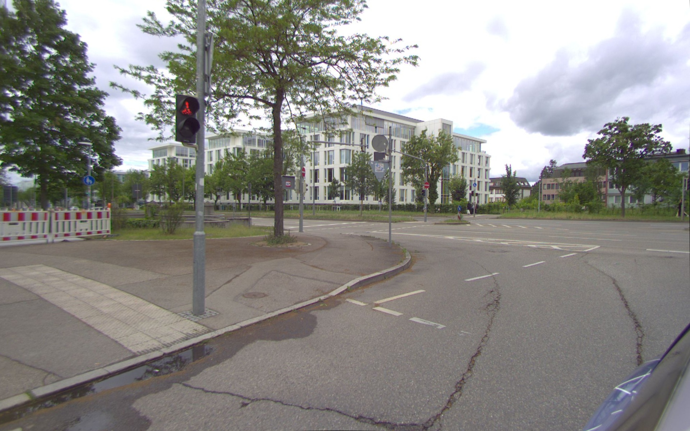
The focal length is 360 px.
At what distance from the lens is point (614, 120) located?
33.0 meters

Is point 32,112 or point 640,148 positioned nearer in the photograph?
point 32,112

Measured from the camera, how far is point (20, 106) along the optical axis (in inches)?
695

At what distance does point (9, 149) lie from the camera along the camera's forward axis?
658 inches

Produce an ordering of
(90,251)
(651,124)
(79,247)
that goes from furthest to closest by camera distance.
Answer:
(651,124), (79,247), (90,251)

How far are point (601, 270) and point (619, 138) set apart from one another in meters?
30.9

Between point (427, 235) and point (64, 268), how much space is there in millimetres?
15842

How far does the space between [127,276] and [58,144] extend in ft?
66.9

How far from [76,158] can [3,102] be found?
407 cm

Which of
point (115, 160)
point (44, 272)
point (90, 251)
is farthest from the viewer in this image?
point (115, 160)

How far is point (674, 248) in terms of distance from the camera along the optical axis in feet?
43.1

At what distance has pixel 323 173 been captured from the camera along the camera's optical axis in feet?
241

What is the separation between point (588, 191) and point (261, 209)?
70756 mm

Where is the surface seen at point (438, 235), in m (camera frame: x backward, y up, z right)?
(-19.02, -1.26, 5.26)

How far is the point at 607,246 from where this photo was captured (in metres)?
13.9

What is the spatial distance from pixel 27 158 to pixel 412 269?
20511 mm

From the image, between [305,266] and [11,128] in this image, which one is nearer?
[305,266]

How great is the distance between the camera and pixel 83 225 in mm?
17946

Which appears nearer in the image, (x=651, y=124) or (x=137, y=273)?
(x=137, y=273)

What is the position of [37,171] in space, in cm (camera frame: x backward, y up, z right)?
(-1933, 208, -1641)

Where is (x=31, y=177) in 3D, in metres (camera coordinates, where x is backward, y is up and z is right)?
(-20.61, 1.88, -17.83)

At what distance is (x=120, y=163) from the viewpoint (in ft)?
72.5

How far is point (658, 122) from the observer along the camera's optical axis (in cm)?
3026
